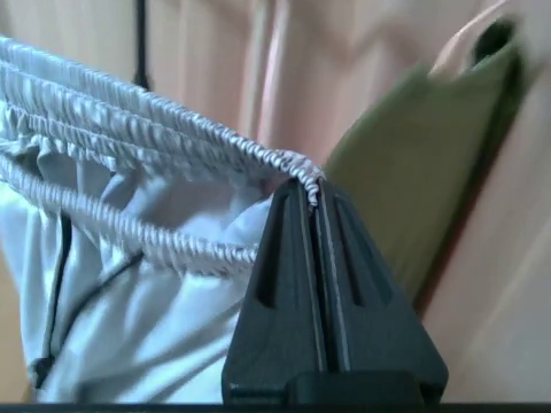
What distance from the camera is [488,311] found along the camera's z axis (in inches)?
21.33

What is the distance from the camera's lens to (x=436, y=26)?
0.437 metres

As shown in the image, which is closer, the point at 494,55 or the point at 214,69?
the point at 494,55

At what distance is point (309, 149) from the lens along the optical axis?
1.999 ft

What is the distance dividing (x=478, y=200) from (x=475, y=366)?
289 millimetres

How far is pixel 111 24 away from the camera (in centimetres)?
72.1

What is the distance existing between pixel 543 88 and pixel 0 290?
1496 mm

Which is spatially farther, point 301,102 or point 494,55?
point 301,102

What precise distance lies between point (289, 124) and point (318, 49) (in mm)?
116

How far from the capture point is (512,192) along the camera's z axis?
1.518ft

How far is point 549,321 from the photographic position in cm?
49.6

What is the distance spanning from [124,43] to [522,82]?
2.269 ft

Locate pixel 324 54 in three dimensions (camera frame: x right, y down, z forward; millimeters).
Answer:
(70, -218, 531)

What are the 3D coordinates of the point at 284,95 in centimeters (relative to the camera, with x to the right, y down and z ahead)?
(1.4, -16.6, 55.7)

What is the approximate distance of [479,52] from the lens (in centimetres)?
42.3

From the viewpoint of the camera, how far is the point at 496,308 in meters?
0.532

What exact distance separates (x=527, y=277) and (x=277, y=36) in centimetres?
47.6

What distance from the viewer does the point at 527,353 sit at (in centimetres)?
53.2

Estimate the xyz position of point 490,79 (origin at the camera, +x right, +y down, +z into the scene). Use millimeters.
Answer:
(242, -142, 408)

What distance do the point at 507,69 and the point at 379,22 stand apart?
6.46 inches
